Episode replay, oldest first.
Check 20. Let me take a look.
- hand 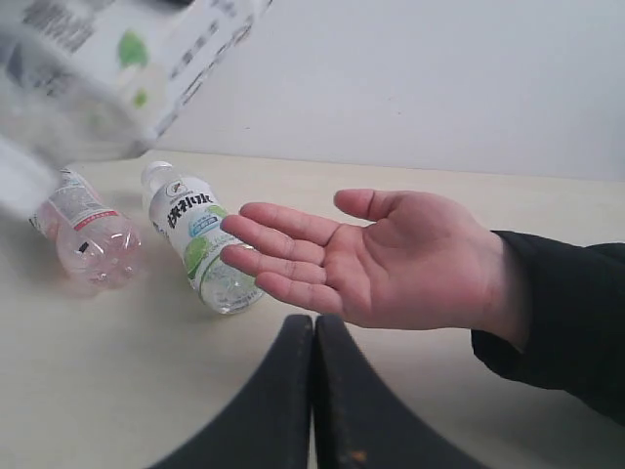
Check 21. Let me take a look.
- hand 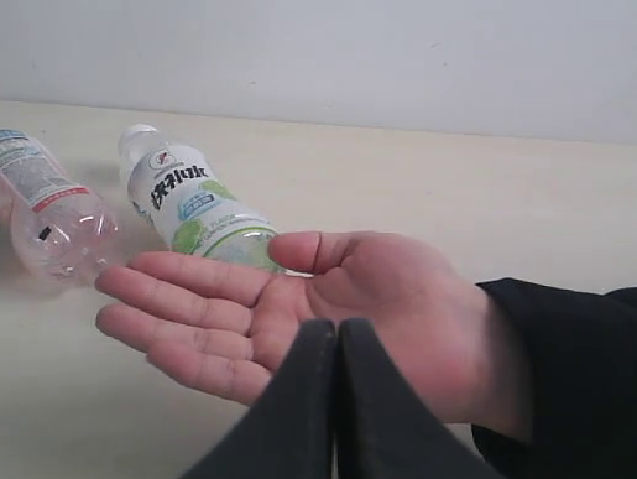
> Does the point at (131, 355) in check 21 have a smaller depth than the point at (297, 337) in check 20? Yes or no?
no
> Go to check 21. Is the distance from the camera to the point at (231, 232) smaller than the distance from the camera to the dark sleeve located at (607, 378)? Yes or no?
no
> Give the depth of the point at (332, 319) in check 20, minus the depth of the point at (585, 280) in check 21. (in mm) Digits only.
-352
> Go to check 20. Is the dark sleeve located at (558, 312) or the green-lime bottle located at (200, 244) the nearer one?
dark sleeve
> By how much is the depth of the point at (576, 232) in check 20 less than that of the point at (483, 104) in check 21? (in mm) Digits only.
91
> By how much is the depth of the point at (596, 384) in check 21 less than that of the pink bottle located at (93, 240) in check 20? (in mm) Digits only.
164
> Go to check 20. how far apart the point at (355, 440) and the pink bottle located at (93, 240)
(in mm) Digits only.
368
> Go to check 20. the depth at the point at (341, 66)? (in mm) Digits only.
607
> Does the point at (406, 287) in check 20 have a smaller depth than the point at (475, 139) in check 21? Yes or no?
yes
